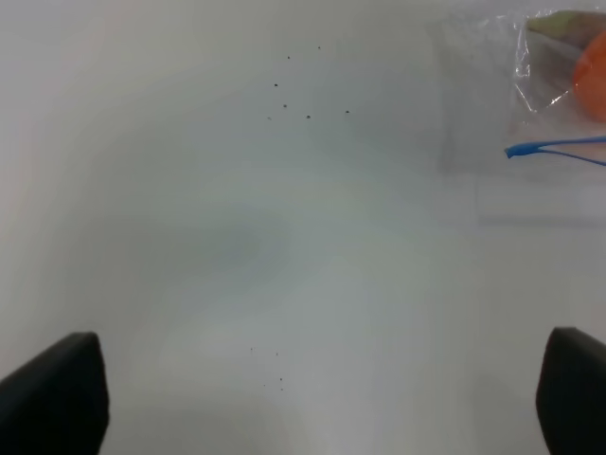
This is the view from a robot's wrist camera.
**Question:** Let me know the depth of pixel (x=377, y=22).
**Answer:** Somewhere near 54.0 centimetres.

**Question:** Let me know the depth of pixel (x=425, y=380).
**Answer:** Somewhere near 36.3 centimetres.

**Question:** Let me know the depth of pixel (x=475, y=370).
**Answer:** Somewhere near 36.6 centimetres.

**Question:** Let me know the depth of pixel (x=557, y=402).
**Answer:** Somewhere near 9.3 centimetres.

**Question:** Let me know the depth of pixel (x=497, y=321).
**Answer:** Somewhere near 38.6 centimetres.

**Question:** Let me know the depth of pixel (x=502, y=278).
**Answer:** Somewhere near 40.6 centimetres.

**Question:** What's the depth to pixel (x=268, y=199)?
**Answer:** 44.1 centimetres or so.

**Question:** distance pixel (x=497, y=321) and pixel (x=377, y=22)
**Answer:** roughly 30.5 centimetres

